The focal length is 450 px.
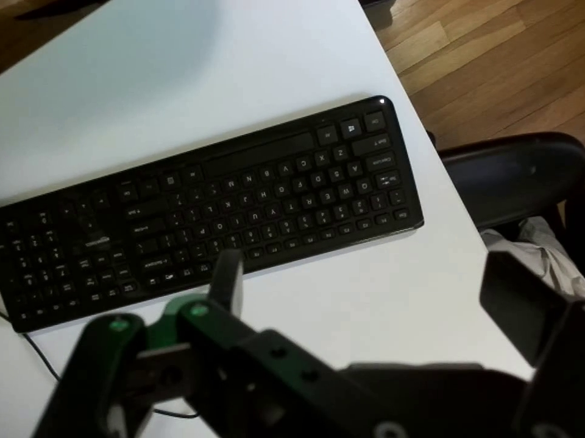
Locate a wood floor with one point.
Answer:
(491, 73)

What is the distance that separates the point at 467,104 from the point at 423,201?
0.827 metres

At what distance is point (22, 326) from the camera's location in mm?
481

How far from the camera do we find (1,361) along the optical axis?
514mm

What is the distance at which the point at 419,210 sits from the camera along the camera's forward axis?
450 millimetres

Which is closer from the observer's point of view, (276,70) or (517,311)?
(517,311)

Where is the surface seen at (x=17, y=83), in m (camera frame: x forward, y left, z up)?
(0.457, 0.287, 0.142)

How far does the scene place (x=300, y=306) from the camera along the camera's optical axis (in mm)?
492

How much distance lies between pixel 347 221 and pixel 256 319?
5.92 inches

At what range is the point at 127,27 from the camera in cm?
44.5

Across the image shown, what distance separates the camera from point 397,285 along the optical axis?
485mm

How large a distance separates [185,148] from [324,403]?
419mm

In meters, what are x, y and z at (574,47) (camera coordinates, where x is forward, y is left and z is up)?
(1.152, -0.706, 0.432)

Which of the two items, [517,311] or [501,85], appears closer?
[517,311]

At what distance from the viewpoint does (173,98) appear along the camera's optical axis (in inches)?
17.99

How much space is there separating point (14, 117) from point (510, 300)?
502 millimetres

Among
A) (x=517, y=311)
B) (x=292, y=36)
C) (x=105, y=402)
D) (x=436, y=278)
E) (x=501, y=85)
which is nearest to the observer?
(x=105, y=402)

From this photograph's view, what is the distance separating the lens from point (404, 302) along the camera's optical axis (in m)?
0.490
